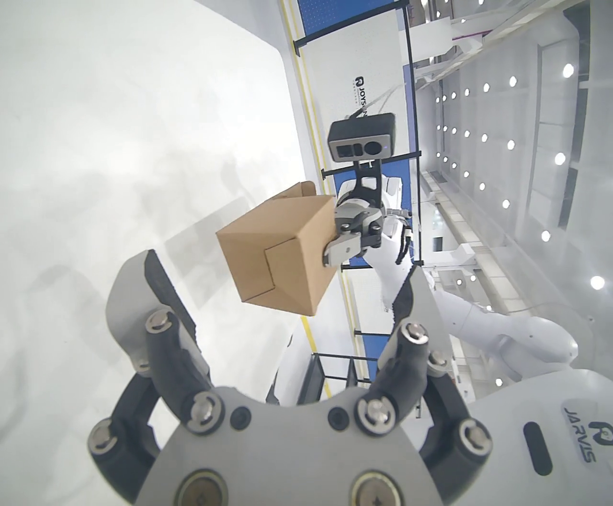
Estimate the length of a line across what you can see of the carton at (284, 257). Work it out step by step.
Real span ≈ 10.2 cm
Endpoints: (232, 278), (333, 239)
Span in the image = √((333 - 232)² + (278 - 239)²) = 108 px
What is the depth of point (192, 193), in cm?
26.9
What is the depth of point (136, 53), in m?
0.203
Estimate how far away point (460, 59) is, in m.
4.146
